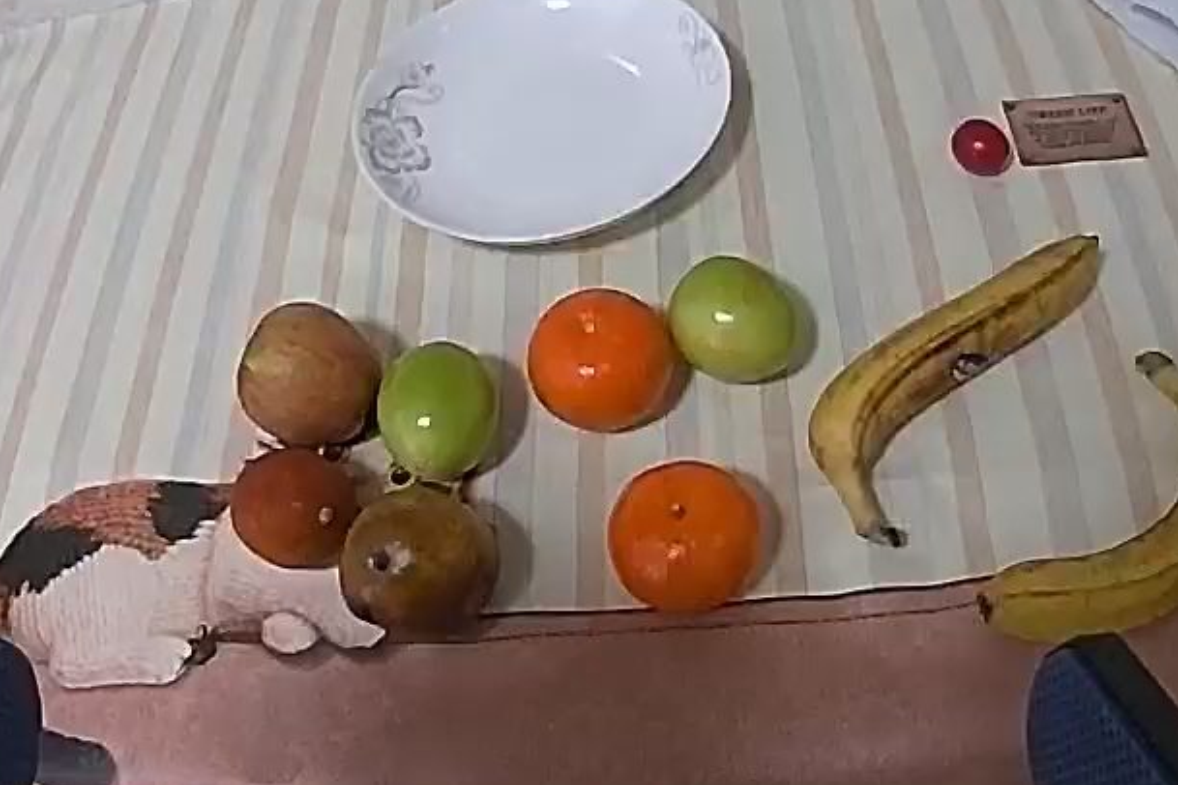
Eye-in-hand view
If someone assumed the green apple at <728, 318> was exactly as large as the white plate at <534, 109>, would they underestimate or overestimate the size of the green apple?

overestimate

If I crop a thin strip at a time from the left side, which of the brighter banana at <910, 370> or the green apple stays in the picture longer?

the brighter banana

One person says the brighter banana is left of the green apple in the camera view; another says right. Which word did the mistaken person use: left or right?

left

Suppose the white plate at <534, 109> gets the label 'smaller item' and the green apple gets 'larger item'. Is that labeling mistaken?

yes

